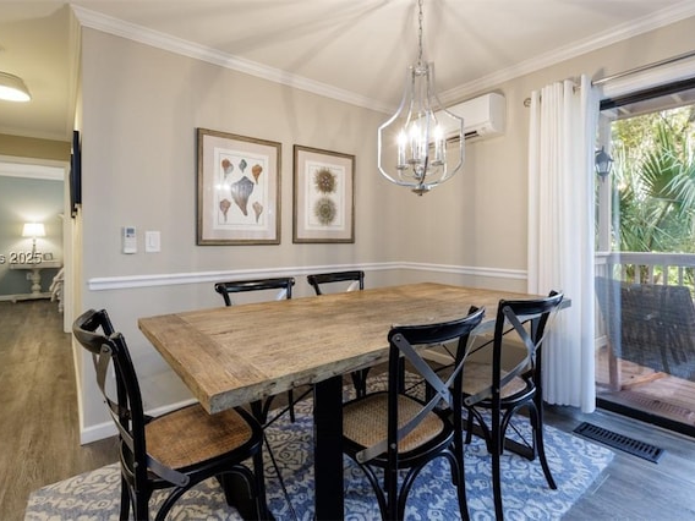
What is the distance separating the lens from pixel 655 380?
251 cm

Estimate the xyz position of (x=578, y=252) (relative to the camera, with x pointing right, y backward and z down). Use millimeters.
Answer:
(1514, -2502, -53)

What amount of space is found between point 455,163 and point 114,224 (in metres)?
2.81

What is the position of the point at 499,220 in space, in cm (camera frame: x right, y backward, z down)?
(124, -310, -33)

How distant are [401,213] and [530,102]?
1507mm

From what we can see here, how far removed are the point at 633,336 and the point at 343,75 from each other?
287 cm

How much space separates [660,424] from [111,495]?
10.2 feet

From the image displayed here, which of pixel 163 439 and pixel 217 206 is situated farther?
pixel 217 206

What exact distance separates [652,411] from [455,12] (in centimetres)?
277

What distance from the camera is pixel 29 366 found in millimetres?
3473

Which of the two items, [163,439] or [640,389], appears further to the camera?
[640,389]

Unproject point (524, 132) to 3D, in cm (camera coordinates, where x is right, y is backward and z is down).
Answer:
(136, -293, -99)

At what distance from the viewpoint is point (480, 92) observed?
3.22 metres

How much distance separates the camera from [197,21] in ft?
7.40

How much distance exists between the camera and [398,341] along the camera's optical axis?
3.73ft

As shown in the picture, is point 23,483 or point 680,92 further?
point 680,92

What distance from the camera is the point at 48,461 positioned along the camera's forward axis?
196 cm

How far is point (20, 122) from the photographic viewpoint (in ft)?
12.9

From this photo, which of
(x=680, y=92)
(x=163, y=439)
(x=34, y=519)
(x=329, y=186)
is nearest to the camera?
(x=163, y=439)

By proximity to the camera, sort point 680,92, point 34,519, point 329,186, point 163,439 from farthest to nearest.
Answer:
1. point 329,186
2. point 680,92
3. point 34,519
4. point 163,439

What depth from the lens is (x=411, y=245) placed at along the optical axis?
383 centimetres

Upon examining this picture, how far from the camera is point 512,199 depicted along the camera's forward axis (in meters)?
3.02

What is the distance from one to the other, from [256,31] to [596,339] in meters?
3.08
